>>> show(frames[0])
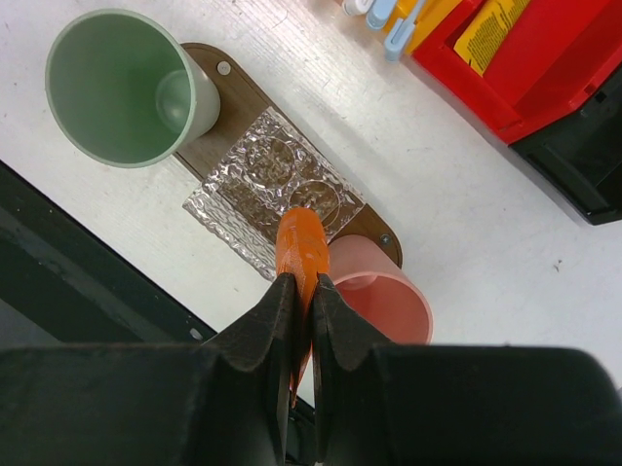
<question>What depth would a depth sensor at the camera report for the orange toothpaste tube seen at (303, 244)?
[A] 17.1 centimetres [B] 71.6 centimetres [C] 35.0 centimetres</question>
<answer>A</answer>
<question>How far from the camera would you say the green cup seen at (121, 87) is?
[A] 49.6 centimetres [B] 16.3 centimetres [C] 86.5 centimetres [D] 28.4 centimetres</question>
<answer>D</answer>
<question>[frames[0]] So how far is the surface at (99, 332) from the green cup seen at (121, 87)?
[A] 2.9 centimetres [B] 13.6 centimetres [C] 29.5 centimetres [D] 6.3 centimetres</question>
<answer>C</answer>
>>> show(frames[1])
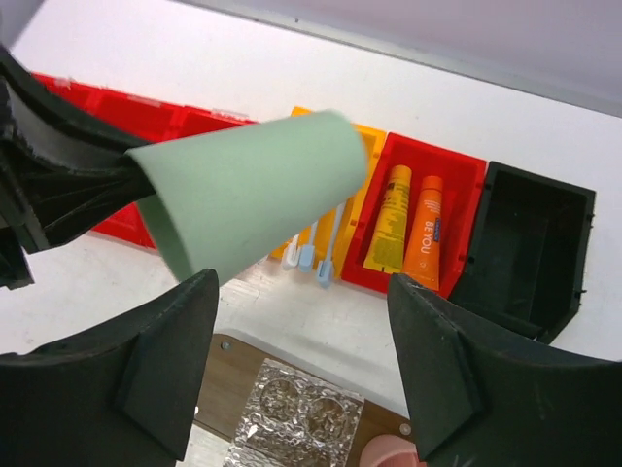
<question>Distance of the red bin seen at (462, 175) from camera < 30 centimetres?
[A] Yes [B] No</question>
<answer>B</answer>
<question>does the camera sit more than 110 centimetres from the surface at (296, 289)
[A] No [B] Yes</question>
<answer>A</answer>
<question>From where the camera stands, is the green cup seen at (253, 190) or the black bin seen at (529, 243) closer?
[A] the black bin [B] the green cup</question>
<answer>B</answer>
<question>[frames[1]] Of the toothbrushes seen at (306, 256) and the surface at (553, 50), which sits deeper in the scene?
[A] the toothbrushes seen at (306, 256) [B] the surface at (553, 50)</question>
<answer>B</answer>
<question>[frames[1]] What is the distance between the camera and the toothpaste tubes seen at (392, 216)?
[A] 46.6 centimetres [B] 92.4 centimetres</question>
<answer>A</answer>
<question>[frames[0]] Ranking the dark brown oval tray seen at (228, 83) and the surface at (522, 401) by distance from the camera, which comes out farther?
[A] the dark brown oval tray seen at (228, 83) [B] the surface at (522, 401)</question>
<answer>A</answer>
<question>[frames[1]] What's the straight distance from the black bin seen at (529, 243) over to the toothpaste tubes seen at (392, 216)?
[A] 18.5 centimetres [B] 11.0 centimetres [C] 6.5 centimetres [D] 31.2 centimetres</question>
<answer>A</answer>
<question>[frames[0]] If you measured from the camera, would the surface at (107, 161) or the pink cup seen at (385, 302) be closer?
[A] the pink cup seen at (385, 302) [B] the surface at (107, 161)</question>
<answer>B</answer>
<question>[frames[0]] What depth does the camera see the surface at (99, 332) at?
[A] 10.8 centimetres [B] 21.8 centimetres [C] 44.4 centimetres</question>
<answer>C</answer>
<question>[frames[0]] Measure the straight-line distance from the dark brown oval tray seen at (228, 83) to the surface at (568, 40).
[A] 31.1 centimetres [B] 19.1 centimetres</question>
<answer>A</answer>
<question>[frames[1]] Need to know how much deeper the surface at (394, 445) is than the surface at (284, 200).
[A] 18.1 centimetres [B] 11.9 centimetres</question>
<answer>B</answer>
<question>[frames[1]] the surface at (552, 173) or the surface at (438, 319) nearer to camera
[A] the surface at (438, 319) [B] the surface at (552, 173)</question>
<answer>A</answer>
